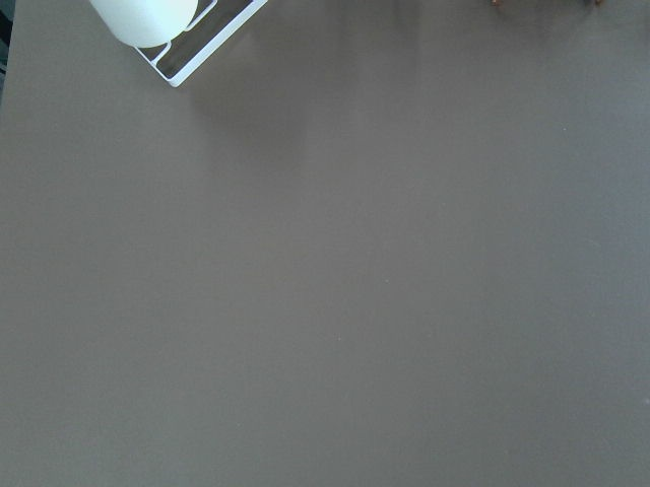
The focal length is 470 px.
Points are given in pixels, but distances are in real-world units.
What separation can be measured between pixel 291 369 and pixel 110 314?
0.170 m

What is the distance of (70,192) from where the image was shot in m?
0.430

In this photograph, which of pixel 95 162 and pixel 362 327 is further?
pixel 95 162

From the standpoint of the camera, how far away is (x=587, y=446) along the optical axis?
0.386 m

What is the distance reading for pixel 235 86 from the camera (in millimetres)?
427

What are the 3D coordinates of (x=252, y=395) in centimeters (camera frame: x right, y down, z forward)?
(-6.3, 12.8, 40.7)

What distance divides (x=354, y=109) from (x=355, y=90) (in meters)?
0.017

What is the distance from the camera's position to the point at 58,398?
418 millimetres

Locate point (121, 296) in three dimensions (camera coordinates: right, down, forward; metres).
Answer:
(-0.182, 0.045, 0.421)

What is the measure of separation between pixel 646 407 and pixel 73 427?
487mm

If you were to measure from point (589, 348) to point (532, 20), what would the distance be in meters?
0.287

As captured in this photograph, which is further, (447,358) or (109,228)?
(109,228)

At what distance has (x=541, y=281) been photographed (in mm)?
398

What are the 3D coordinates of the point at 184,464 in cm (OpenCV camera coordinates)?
(-12.2, 18.8, 40.6)

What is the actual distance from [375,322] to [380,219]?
0.290 ft

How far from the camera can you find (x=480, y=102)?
412 mm

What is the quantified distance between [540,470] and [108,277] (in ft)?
1.327

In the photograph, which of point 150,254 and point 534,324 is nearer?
point 534,324

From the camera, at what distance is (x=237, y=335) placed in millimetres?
411

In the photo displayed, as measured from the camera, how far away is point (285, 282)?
0.412 meters

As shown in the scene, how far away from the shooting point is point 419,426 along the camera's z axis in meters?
0.396
